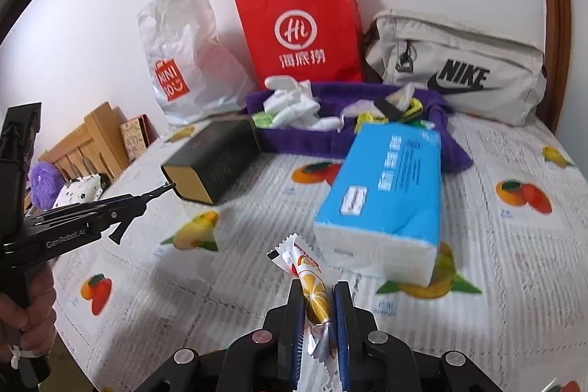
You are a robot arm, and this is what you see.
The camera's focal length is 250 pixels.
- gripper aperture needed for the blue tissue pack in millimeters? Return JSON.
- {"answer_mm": 85}
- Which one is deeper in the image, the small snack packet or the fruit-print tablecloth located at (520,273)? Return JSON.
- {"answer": "fruit-print tablecloth"}
